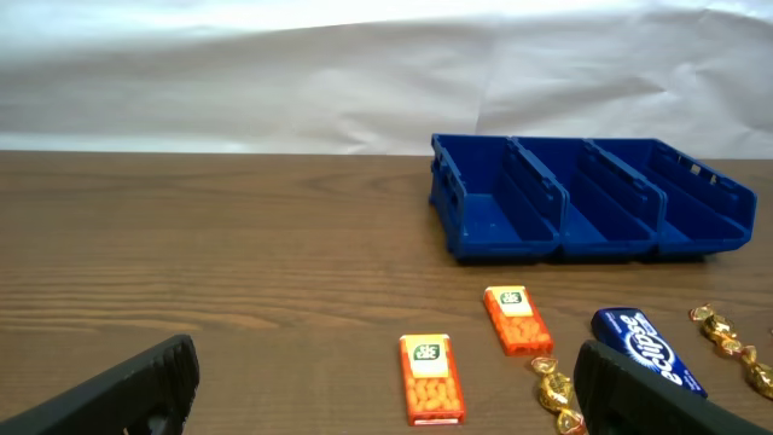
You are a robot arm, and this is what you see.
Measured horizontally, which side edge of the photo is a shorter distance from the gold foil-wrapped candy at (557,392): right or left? Right
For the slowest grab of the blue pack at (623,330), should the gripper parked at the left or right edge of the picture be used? Left
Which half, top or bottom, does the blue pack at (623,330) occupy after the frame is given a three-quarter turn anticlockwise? Bottom
